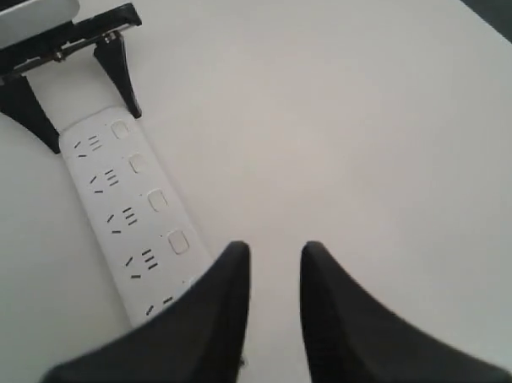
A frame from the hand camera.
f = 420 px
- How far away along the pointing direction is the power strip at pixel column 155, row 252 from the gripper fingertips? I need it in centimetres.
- 18.5 cm
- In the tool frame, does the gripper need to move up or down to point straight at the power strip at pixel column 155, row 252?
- down
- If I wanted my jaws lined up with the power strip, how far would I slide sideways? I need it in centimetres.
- left 8.9 cm
